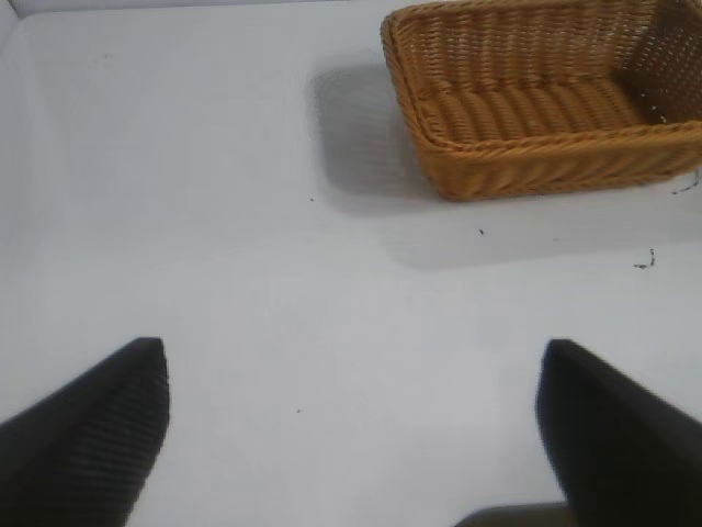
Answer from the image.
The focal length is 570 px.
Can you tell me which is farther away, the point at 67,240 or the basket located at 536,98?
It's the basket located at 536,98.
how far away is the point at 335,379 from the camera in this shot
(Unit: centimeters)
Around 35.0 cm.
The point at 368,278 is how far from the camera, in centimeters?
39.4 cm.
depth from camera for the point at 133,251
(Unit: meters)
It's 0.411 m away.
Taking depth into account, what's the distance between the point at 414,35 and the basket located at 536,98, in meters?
approx 0.122 m
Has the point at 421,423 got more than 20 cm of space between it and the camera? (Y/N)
Y
